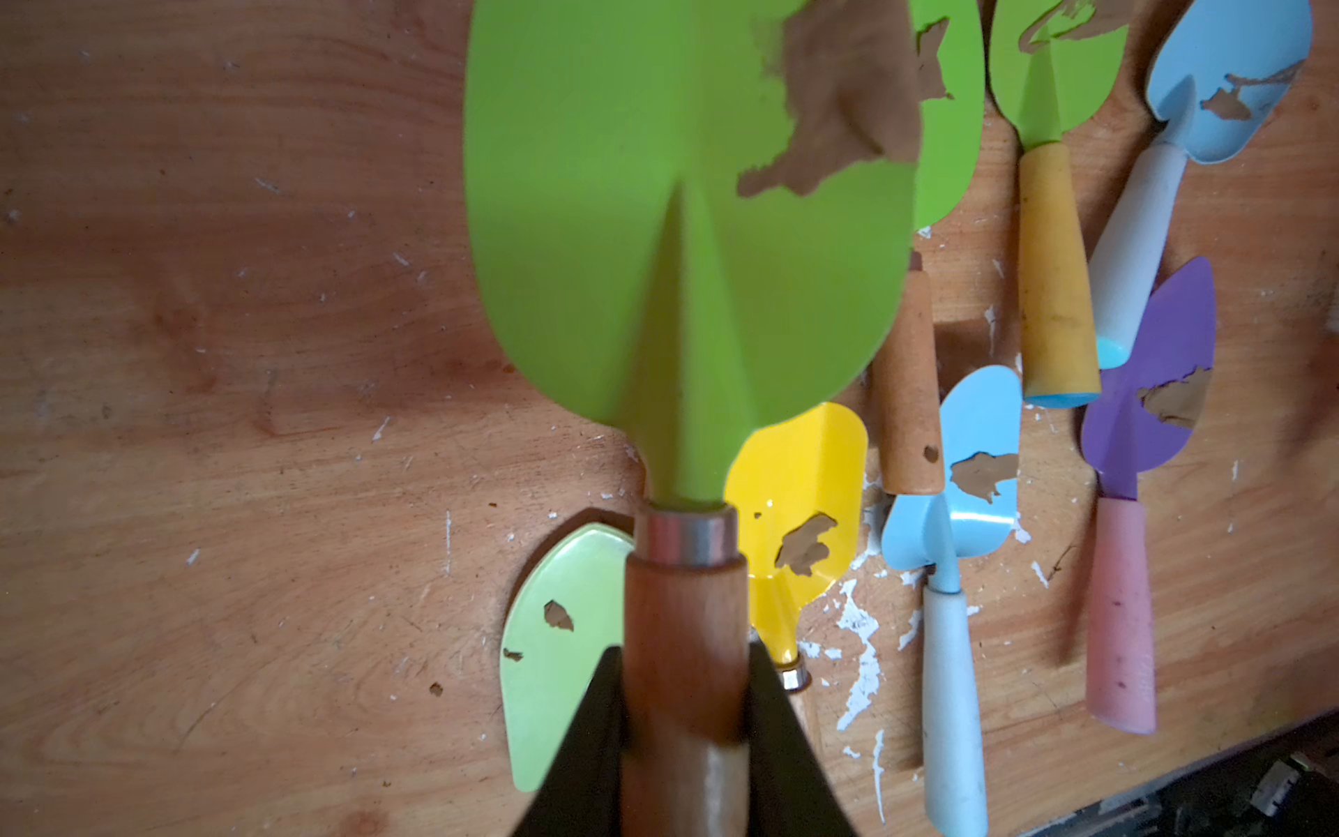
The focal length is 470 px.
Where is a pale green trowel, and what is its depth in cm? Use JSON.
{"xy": [558, 653], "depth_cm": 17.9}
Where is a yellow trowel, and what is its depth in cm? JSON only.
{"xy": [797, 492], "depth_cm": 19.0}
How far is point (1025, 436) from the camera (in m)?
0.230
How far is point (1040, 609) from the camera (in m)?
0.248
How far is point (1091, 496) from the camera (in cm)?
24.7
